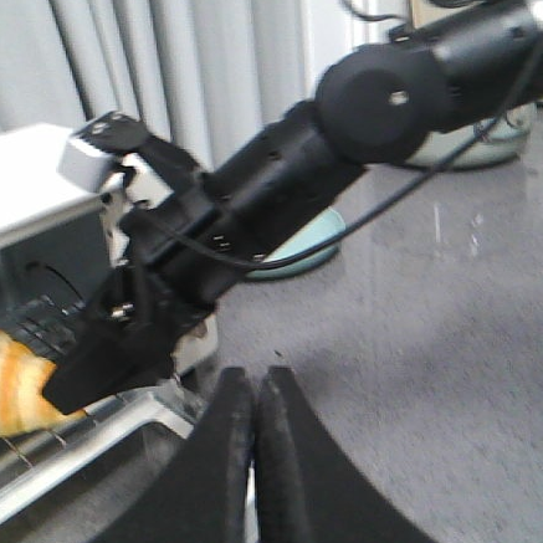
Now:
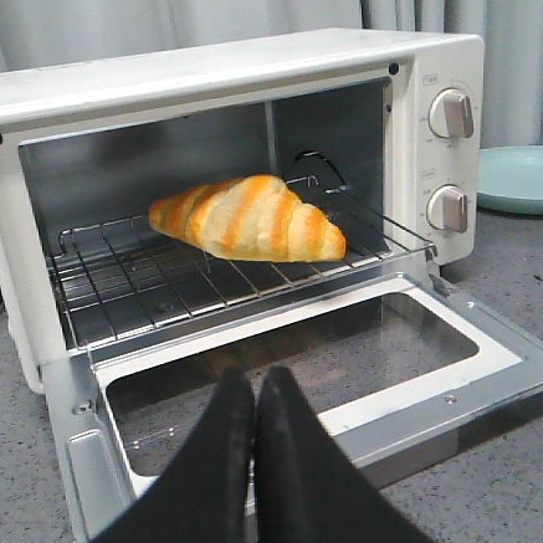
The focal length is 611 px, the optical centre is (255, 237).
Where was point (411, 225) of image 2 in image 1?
hidden
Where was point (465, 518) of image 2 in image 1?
out of view
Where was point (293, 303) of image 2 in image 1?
[40, 464]
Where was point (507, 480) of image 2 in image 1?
out of view
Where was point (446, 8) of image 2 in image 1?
[161, 77]
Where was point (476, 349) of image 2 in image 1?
hidden
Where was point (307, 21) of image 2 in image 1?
[17, 108]
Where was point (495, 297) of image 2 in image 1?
hidden
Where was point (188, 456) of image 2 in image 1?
on the gripper
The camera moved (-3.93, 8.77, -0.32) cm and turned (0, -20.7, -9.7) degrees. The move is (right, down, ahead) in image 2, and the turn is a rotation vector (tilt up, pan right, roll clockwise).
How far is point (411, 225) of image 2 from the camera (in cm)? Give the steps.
In image 1: hidden, so can't triangulate
Estimated depth ≈ 45.5 cm
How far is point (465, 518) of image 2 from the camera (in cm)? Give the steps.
In image 1: out of view, so can't triangulate
Estimated depth ≈ 30.6 cm
